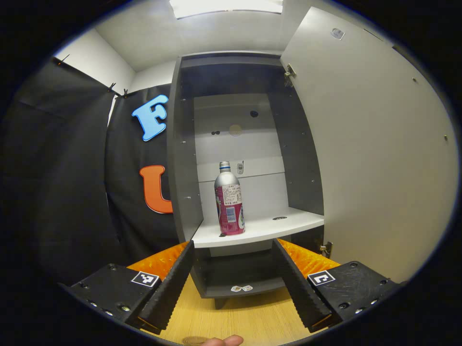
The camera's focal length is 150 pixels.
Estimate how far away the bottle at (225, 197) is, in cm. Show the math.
Physical size ≈ 5.8 cm
Edge pixels: (216, 199), (241, 196)
Size in pixels = √((241 − 216)² + (199 − 196)²) = 25 px
Distance = focal length × physical size / size in pixels = 150 × 5.8 / 25 = 34.8 cm
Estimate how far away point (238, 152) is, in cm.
58.1
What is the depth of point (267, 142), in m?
0.596
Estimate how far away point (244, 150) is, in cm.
58.5
